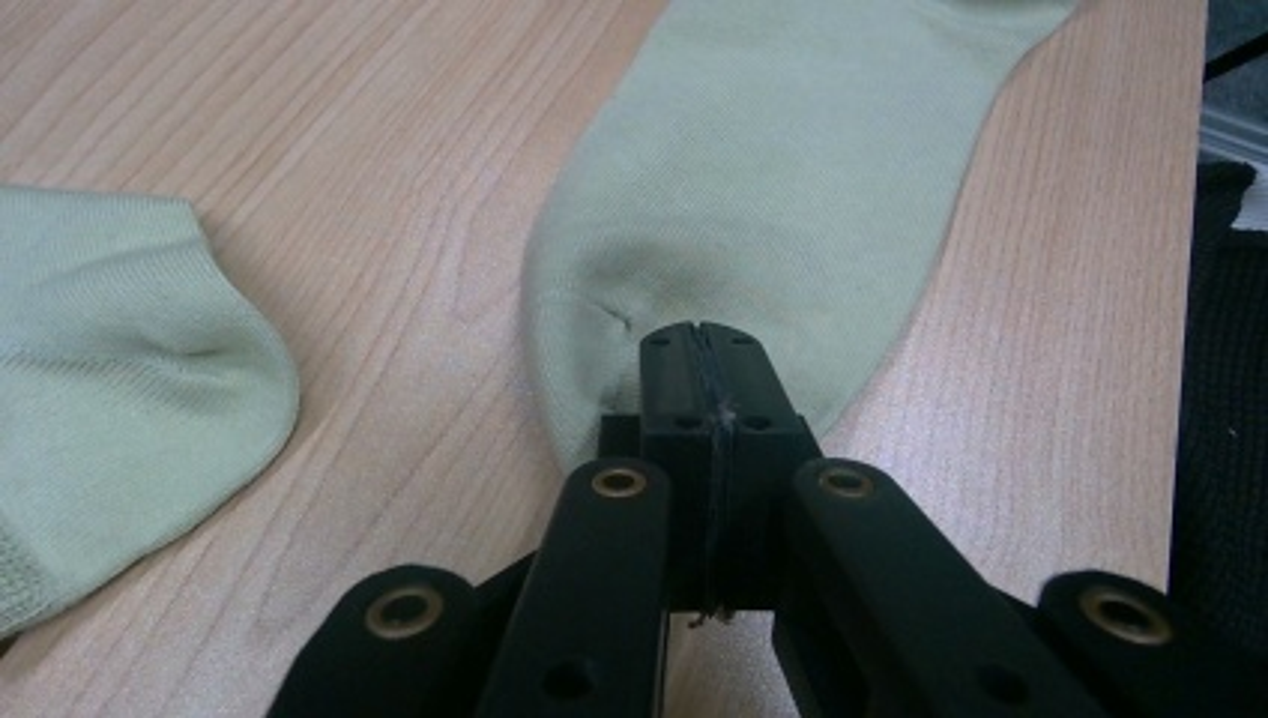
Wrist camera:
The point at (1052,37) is 0.0cm above the table.
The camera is 10.7cm above the table.
